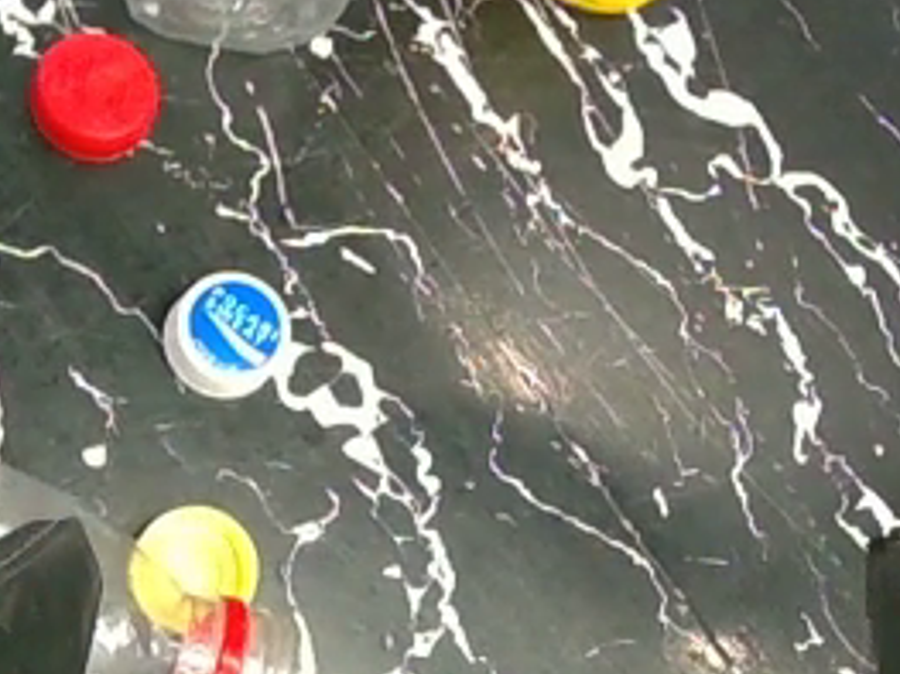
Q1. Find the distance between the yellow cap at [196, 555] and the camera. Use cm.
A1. 32.9 centimeters

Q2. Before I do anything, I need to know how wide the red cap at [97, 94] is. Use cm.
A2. 3.2 centimeters

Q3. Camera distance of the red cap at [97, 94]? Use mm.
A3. 342 millimeters

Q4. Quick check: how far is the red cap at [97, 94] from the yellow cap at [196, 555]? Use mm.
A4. 121 millimeters

